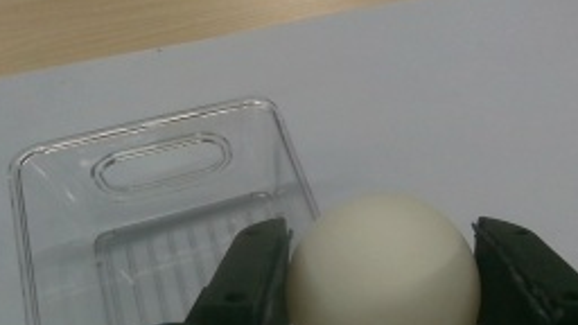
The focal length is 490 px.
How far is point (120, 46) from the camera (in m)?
0.31
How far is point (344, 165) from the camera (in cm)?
26.9
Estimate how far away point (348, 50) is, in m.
0.30
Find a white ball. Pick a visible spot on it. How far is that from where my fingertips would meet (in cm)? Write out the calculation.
Where the fingertips would meet: at (376, 260), depth ≈ 11.4 cm
White ball: at (380, 290), depth ≈ 8.6 cm
Forward = object depth - fingertip depth = 8.6 - 11.4 = -2.8 cm
Right of the fingertips ≈ -0.2 cm
Down from the fingertips ≈ 0.3 cm
Straight-line distance = √(forward² + right² + down²) = √((-2.8)² + (-0.2)² + 0.3²) = 2.8 cm
